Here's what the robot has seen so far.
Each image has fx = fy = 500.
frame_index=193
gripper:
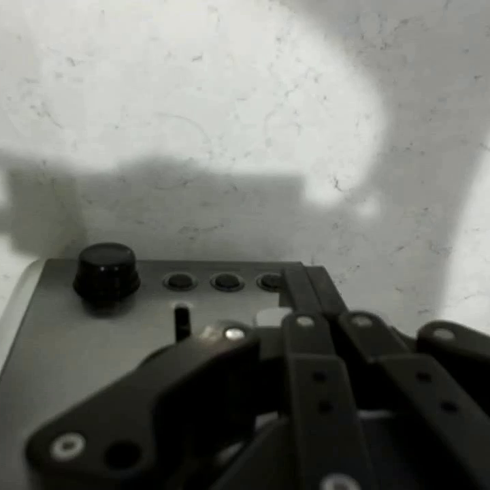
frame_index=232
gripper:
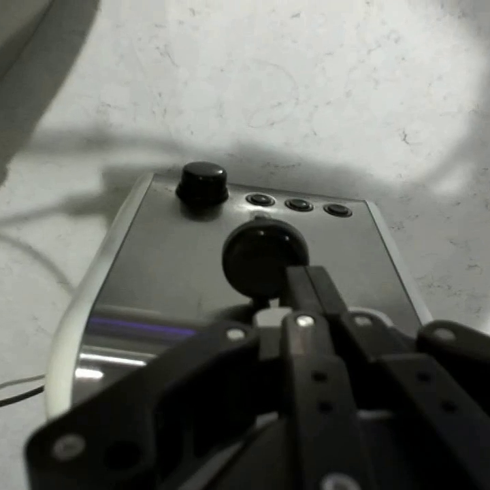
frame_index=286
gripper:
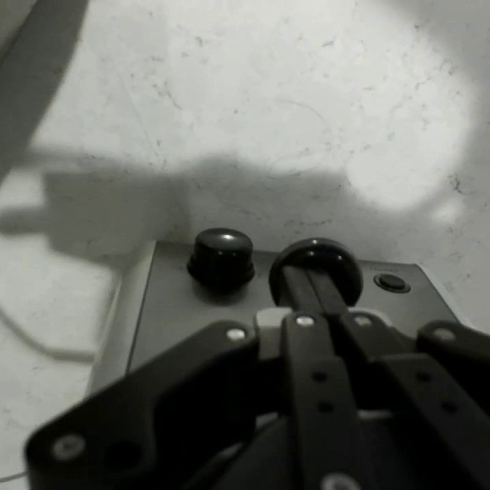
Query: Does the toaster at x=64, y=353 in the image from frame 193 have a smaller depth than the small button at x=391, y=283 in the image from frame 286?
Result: yep
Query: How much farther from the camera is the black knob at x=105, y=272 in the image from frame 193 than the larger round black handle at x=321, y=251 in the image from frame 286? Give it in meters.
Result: 0.042
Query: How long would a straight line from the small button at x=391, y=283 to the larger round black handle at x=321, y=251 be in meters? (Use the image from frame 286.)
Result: 0.070
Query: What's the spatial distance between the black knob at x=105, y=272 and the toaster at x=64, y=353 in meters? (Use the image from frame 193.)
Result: 0.040
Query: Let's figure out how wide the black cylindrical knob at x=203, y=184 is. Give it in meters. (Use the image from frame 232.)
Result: 0.027
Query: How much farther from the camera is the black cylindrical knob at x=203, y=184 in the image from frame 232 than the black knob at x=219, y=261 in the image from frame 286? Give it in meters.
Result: 0.061
